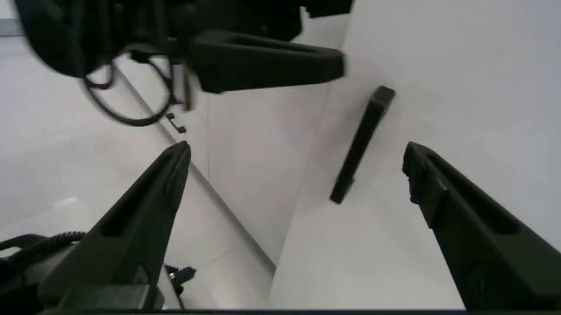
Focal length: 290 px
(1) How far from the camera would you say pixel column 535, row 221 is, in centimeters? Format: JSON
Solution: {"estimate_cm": 23.6}
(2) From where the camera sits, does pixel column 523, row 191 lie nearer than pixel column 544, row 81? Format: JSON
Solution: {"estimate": false}
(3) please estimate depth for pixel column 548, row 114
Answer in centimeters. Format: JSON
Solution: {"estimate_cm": 20.7}
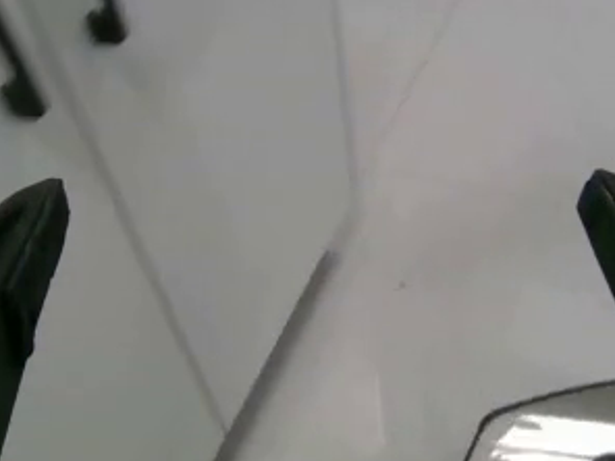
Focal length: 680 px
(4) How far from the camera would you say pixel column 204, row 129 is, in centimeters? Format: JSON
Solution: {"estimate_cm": 60.3}
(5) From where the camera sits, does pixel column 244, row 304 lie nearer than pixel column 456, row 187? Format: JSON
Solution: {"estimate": true}
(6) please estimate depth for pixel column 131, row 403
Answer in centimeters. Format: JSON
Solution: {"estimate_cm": 57.7}
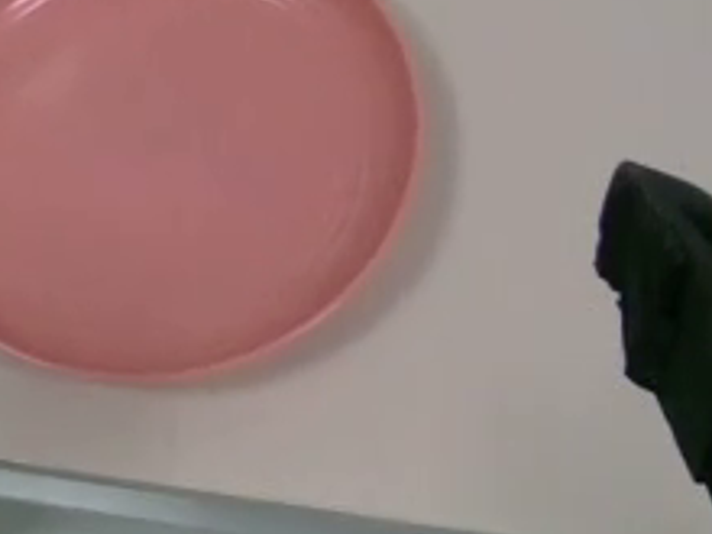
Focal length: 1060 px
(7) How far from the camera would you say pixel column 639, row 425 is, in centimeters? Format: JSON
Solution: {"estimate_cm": 31.8}
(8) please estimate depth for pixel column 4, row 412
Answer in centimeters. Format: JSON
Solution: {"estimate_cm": 31.1}
